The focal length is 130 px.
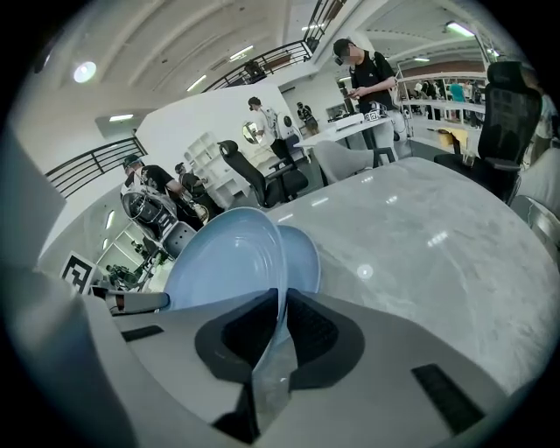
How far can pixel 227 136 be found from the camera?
274.8cm

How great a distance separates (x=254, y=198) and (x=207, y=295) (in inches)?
117.53

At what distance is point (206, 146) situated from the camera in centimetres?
277.8

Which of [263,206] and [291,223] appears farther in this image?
[263,206]

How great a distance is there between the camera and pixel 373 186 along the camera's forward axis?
11.33 inches

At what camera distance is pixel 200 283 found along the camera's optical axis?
0.178 m

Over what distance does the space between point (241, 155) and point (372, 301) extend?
168.8cm

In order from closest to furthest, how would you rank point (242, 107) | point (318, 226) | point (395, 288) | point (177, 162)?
point (395, 288)
point (318, 226)
point (242, 107)
point (177, 162)

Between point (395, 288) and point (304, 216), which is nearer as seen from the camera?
point (395, 288)

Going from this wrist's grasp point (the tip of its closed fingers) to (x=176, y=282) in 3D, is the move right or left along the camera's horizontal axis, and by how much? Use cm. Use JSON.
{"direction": "left", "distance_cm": 17.4}

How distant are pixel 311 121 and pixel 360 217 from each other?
18.159 feet

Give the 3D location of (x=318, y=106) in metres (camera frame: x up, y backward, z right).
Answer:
(4.744, -4.120, 1.412)

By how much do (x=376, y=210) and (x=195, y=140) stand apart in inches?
157.32

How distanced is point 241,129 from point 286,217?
342.9cm

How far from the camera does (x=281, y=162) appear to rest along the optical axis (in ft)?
5.131

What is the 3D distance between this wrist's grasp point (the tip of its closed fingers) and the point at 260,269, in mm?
47

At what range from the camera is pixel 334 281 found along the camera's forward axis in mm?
188

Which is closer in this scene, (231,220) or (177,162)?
(231,220)

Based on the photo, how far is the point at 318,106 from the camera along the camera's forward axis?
162.41 inches

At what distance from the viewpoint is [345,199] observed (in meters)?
0.309

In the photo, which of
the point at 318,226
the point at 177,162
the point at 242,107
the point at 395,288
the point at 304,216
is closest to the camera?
the point at 395,288

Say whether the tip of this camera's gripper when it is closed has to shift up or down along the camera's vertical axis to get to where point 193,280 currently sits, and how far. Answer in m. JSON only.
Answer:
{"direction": "down", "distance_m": 0.039}

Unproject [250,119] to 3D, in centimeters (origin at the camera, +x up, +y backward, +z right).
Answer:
(253.8, -262.7, -76.8)

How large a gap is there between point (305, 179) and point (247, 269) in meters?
1.264

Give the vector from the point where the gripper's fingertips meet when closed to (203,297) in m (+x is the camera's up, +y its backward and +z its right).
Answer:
(-0.053, -0.055, -0.108)

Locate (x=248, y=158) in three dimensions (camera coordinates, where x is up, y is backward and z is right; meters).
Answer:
(1.700, -3.119, -0.888)

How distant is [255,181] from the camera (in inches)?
49.86
